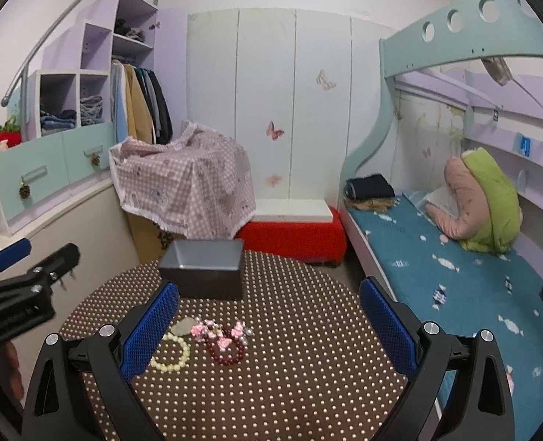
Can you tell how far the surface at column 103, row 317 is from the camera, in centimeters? Close to 30 cm.
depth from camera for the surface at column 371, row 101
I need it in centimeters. Depth: 137 cm.
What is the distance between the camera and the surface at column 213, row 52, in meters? Its depth is about 1.25 m.
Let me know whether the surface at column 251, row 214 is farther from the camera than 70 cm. yes
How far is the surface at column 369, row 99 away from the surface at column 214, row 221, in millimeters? roughly 1350 mm
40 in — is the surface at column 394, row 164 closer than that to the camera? no
